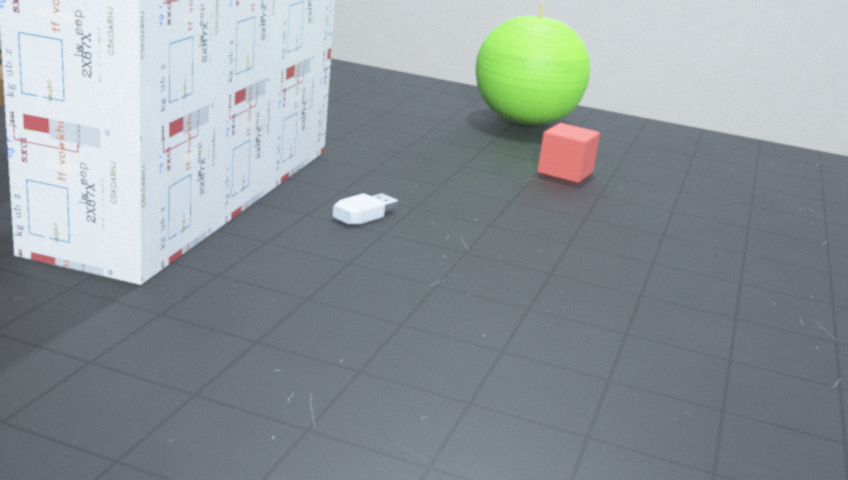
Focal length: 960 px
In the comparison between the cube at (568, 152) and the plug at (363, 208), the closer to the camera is the plug.
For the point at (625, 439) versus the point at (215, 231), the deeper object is the point at (215, 231).
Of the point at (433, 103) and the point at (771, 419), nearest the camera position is the point at (771, 419).
